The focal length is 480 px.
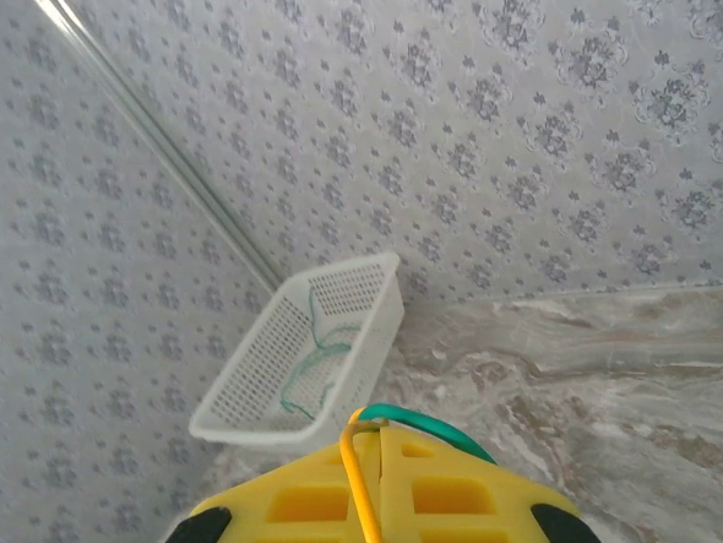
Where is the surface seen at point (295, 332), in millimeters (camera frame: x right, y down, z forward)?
(-119, 112, 877)

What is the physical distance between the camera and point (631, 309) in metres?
0.578

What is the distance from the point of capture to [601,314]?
598 mm

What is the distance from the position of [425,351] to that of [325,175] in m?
0.307

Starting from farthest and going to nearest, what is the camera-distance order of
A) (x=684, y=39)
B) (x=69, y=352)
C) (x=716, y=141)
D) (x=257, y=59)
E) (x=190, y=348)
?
(x=190, y=348) → (x=69, y=352) → (x=257, y=59) → (x=716, y=141) → (x=684, y=39)

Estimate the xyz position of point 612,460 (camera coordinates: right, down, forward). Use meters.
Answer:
(0.244, 0.184, 0.456)

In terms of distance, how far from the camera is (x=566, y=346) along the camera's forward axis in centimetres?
58.7

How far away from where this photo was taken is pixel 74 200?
0.728 meters

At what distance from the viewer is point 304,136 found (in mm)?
702

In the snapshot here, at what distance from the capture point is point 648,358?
51.8 centimetres

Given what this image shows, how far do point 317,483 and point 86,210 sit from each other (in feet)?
2.616

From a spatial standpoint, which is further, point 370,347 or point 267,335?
point 267,335

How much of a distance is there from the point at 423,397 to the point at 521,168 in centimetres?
32.5

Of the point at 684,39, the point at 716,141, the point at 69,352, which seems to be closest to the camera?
the point at 684,39

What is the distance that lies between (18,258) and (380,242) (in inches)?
20.42

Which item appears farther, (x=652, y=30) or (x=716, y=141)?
(x=716, y=141)

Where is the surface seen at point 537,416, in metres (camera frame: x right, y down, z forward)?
(0.200, 0.165, 0.536)

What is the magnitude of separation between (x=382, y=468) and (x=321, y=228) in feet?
2.506

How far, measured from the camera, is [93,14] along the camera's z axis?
72.3 cm

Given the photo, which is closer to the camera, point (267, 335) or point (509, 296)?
point (509, 296)

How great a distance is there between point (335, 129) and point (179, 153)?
33.9 cm

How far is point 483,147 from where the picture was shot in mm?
580

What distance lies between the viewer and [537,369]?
0.585 meters
